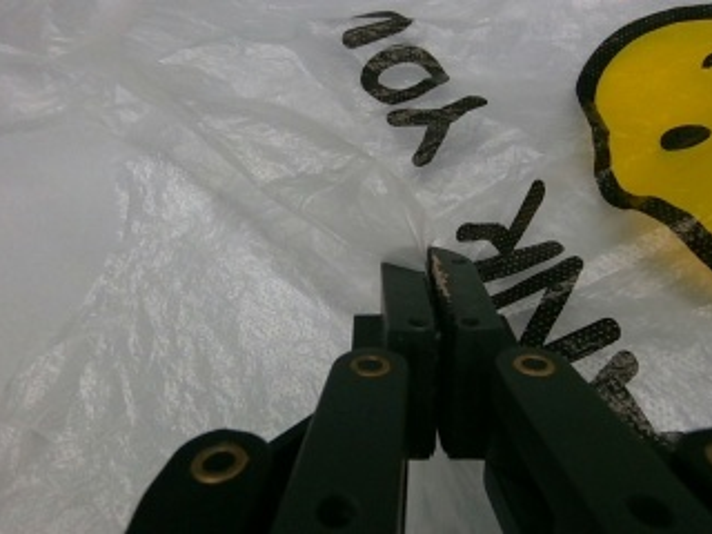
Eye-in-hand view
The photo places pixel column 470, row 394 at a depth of 7.4 centimeters.
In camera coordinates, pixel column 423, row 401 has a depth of 7.7 centimeters.
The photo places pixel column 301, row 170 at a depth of 14.1 centimeters.
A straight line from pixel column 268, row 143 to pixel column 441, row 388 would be 10.0 centimeters long.
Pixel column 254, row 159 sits 14.7 centimeters from the camera.
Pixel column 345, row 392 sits 6.5 centimeters from the camera.
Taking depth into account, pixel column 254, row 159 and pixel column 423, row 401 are 9.7 centimeters apart.
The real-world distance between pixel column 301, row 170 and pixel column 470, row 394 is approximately 8.9 centimeters.
